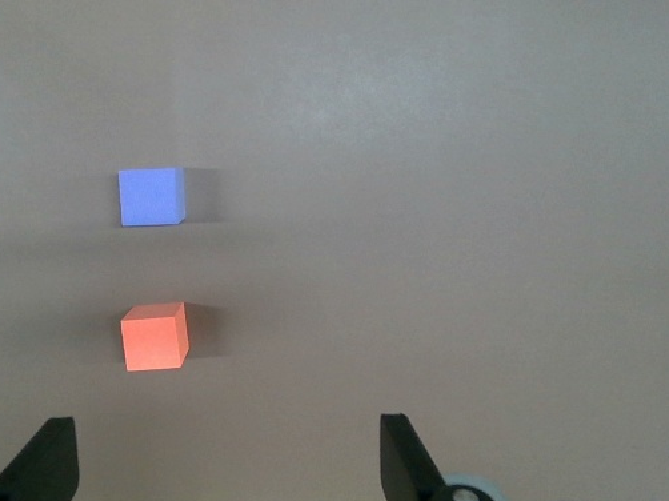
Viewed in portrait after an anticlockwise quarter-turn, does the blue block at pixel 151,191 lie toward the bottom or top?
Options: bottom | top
bottom
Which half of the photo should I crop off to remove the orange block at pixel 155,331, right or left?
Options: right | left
left
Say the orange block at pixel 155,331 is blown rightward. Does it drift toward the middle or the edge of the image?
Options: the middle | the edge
the middle
